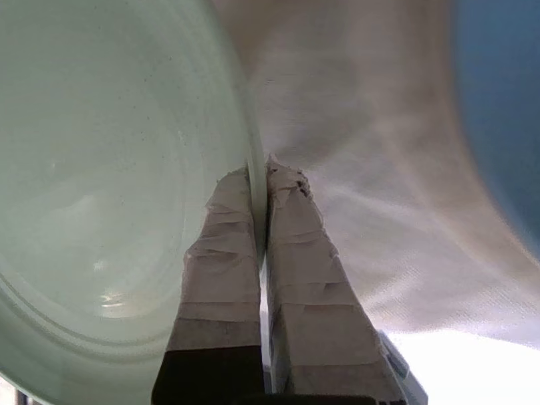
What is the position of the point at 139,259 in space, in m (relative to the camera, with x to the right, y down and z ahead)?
(-0.056, 0.025, 0.180)

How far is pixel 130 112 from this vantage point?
6.25 inches

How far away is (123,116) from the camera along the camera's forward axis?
0.16 meters

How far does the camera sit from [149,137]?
0.16 m

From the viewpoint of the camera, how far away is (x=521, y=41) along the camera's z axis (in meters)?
0.12

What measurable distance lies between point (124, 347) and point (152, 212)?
0.06 meters

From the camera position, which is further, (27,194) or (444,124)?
(27,194)

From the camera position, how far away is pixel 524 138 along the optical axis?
124 millimetres

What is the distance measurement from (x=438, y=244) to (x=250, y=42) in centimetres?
9.3

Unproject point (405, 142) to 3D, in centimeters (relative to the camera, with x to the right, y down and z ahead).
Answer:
(4.1, -1.9, 13.7)

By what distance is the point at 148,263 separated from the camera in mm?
178

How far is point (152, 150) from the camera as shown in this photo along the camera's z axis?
0.16 meters

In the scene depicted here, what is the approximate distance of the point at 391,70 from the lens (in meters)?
0.14

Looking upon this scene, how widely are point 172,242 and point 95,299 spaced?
55 millimetres

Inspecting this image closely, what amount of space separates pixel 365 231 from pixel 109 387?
0.12m

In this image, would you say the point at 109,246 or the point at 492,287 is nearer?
the point at 492,287

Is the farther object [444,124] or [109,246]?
[109,246]

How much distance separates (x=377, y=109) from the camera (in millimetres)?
139

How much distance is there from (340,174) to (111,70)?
0.09 metres

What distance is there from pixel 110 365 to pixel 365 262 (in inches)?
4.67

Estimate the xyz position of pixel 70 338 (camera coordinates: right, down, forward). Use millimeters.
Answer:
(-93, 64, 191)
